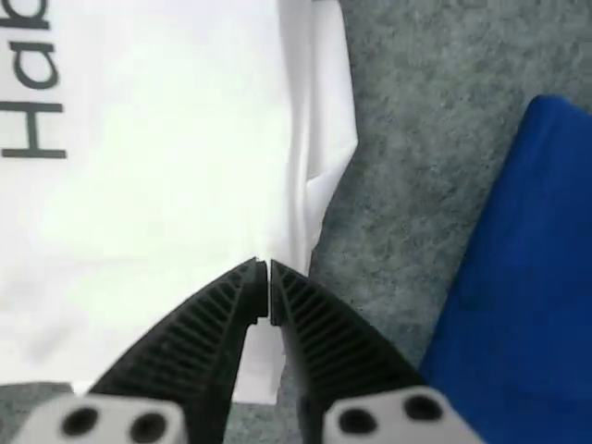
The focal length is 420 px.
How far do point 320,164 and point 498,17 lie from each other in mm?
75

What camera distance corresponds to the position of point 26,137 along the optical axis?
143mm

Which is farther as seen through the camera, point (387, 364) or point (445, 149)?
point (445, 149)

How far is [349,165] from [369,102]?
2.2cm

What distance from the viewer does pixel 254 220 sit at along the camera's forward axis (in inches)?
5.79

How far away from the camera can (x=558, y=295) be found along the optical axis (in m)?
0.14

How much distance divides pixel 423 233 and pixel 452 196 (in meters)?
0.02

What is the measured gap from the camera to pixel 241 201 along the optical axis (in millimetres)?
147

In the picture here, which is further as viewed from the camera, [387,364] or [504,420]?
[504,420]

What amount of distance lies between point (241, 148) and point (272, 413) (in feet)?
0.35

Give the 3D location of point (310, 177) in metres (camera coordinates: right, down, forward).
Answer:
(0.007, -0.014, 0.142)

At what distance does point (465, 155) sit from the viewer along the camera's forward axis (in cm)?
14.8

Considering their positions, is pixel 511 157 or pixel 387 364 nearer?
pixel 387 364

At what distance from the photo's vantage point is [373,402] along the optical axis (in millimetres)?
77

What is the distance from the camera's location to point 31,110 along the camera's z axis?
141 mm

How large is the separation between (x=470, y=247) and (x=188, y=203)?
0.335ft

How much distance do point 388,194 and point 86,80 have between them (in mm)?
109

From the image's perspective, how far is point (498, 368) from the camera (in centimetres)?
14.9

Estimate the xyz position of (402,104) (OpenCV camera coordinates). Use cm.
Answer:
(3.8, -3.9, 14.4)

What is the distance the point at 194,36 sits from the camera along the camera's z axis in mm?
135

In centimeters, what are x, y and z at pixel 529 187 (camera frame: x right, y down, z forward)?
(7.7, -1.0, 13.7)
